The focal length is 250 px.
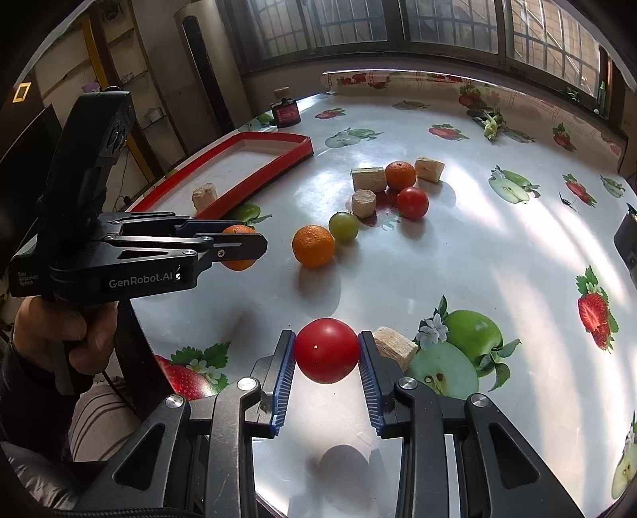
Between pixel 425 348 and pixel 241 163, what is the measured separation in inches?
15.34

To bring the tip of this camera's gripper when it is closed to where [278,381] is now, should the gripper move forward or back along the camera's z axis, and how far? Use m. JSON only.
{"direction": "back", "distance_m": 0.049}

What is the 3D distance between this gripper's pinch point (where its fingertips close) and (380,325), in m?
0.054

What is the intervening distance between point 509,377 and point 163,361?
0.831ft

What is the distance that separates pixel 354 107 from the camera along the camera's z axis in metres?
0.490

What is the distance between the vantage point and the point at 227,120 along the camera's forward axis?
1.632 meters

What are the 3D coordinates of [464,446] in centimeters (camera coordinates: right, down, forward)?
(4.4, 5.4, 5.3)

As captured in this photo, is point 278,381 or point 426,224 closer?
point 278,381

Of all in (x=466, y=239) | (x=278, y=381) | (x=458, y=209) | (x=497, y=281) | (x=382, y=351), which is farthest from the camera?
(x=458, y=209)

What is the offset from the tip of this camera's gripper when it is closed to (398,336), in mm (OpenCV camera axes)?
(43, 0, 8)

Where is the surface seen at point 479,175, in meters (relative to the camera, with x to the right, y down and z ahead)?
(0.202, -0.129, 0.256)

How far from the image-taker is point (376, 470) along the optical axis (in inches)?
4.30

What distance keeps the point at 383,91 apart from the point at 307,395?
0.711 metres

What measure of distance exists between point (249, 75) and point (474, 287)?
2.374m

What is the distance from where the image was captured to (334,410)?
5.44 inches

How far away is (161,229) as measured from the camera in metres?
0.157

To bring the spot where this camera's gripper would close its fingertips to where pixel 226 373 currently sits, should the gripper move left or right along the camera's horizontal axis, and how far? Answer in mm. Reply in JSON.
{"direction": "left", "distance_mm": 74}

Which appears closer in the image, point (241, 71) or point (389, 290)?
point (389, 290)

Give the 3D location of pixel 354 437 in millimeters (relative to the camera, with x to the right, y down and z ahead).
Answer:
(18, 100, 125)

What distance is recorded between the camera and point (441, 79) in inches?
15.40

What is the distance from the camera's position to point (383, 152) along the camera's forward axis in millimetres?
317

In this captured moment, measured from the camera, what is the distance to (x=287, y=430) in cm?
13.3

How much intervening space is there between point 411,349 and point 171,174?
0.511 m

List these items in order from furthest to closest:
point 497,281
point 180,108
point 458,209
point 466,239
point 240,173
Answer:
1. point 180,108
2. point 240,173
3. point 458,209
4. point 466,239
5. point 497,281

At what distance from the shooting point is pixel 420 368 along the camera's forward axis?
144mm

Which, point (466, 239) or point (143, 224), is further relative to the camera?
point (466, 239)

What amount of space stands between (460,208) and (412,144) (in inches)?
6.61
